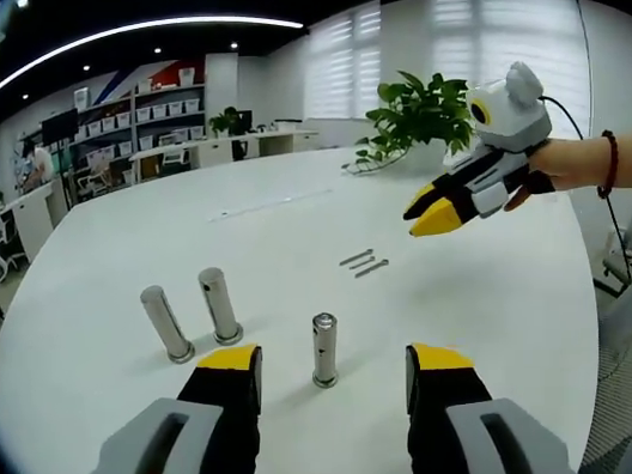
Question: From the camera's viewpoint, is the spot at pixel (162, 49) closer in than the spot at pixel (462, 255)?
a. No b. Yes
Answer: a.

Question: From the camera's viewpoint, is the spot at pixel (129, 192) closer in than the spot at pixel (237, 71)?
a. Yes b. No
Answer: a.

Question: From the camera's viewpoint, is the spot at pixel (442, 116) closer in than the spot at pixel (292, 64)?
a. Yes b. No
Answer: a.

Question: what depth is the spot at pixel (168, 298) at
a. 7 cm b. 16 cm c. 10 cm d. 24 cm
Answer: d.

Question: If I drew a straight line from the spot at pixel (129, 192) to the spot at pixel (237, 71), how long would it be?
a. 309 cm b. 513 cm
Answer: b.

